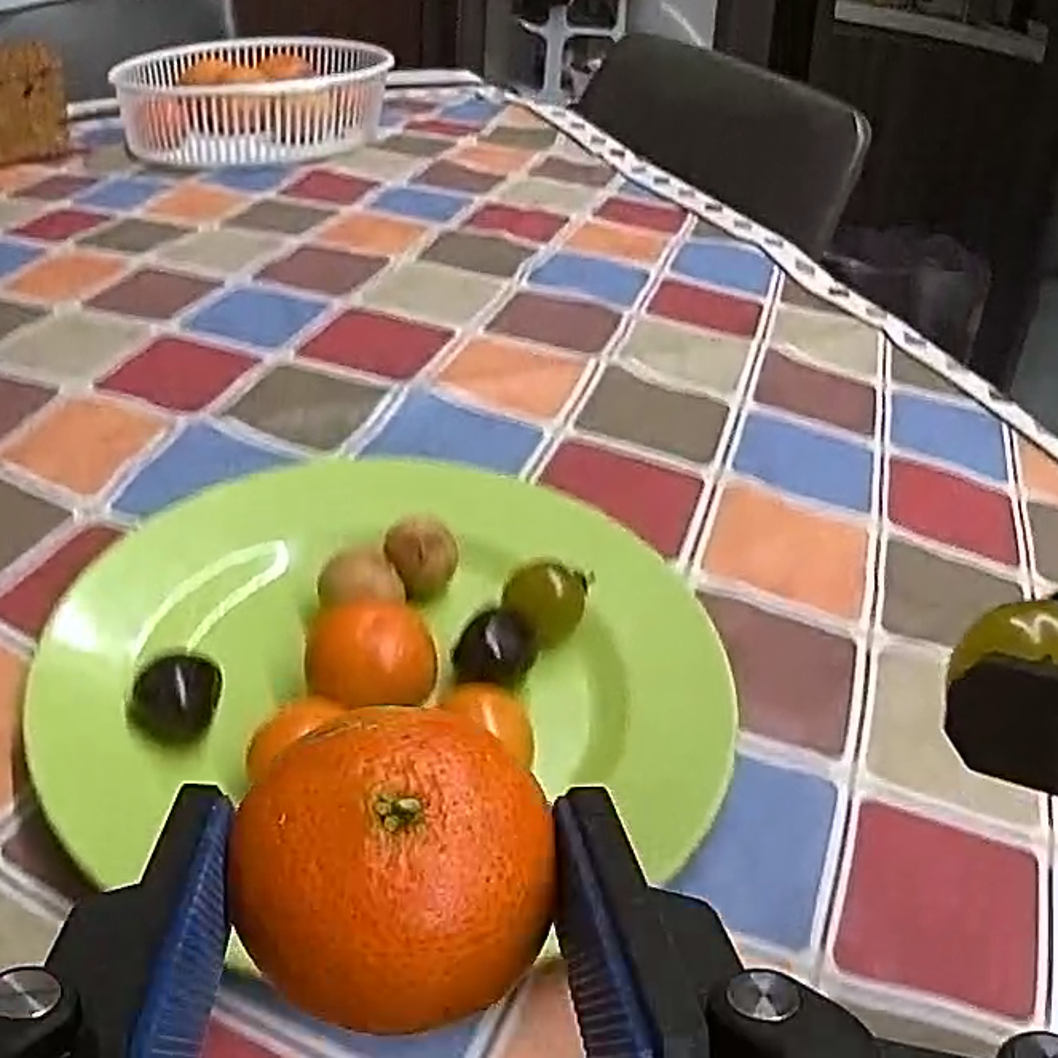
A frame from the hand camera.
If depth keying removed only the more distant of the green fruit seen at <540, 591> and the large orange seen at <388, 878>, would the large orange seen at <388, 878> disappear from the picture?
Answer:
no
If someone wrongly assumed the green fruit seen at <540, 591> and the large orange seen at <388, 878> were equally far from the camera, would they overestimate or underestimate how big the green fruit seen at <540, 591> is compared with the large orange seen at <388, 878>?
Answer:
underestimate
